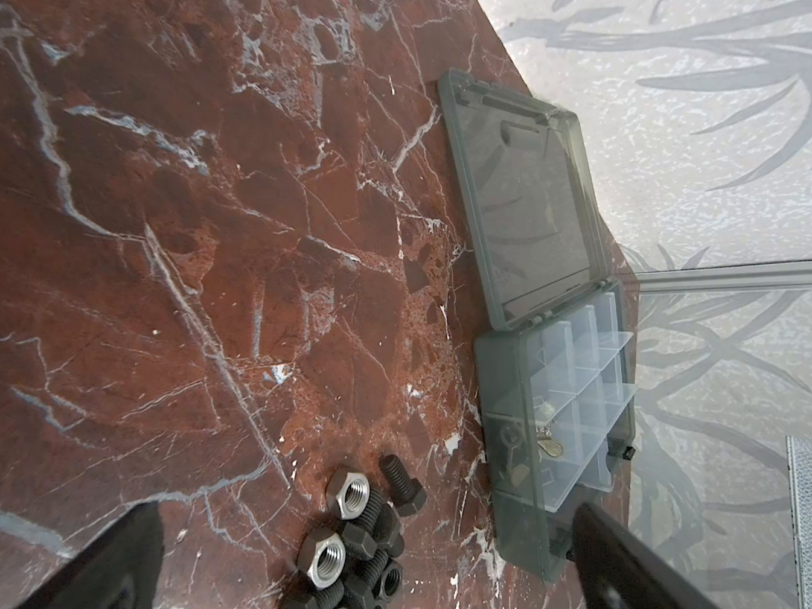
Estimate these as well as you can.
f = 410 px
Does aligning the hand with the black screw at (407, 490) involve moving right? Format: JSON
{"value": true}
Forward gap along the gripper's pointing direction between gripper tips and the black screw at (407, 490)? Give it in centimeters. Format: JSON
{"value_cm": 12.1}
